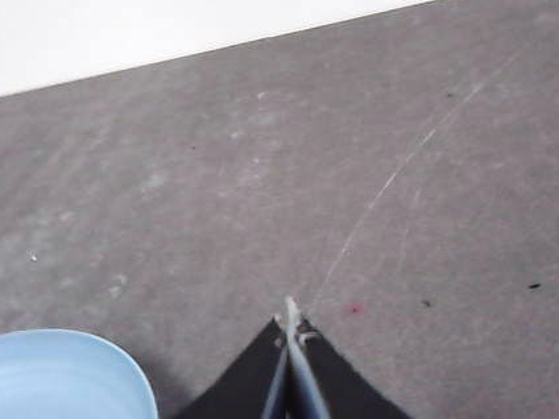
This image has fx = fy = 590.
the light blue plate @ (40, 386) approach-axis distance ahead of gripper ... 14.0 cm
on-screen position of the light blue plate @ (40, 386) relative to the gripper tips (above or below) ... below
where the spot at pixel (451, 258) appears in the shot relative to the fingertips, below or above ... above
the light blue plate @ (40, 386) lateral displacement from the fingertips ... 12.8 cm left
